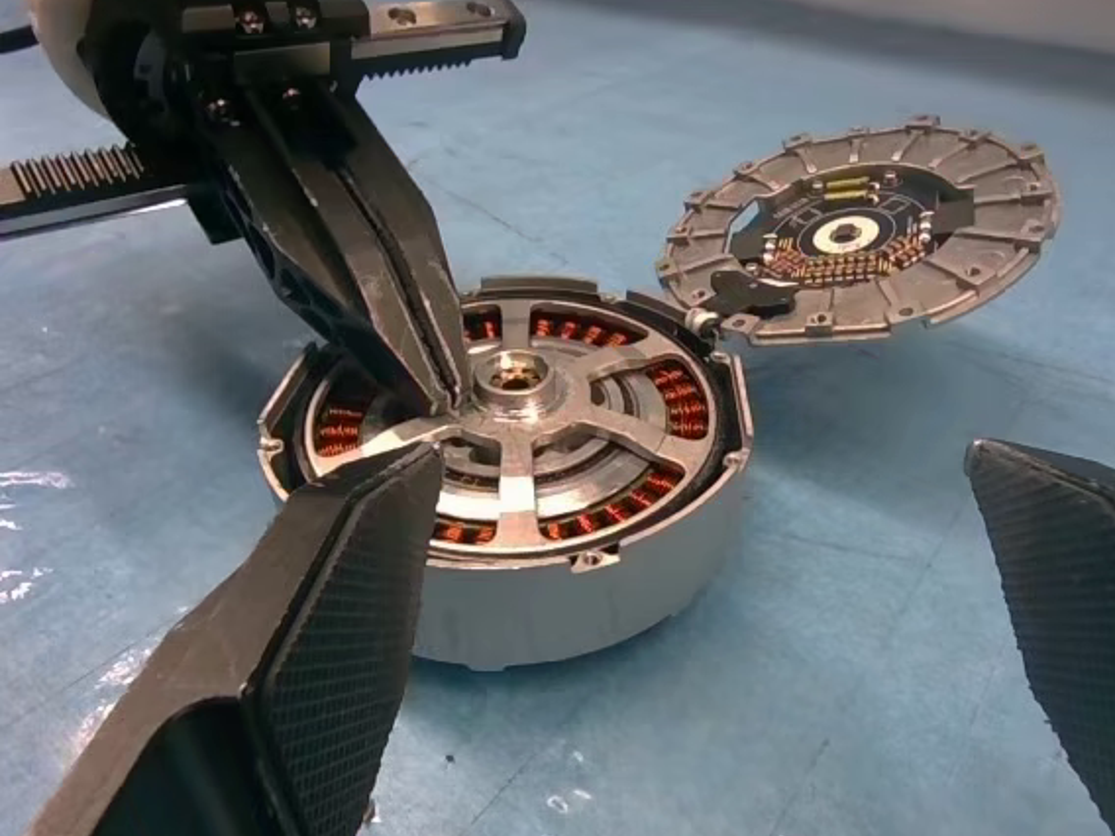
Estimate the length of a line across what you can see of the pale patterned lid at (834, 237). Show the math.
Actual size ≈ 9.3 cm
Endpoints: (658, 263), (1057, 205)
Size in the image = √((1057 − 658)² + (263 − 205)²) = 403 px
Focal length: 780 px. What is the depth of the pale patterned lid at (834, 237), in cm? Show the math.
Distance from the camera = focal length × actual size / size in the image = 780 × 9.3 / 403 = 18.0 cm
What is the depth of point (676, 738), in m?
0.13
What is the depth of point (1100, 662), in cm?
7.7
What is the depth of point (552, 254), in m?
0.27
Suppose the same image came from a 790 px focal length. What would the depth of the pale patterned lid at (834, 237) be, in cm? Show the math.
Distance from the camera = focal length × actual size / size in the image = 790 × 9.3 / 403 = 18.2 cm
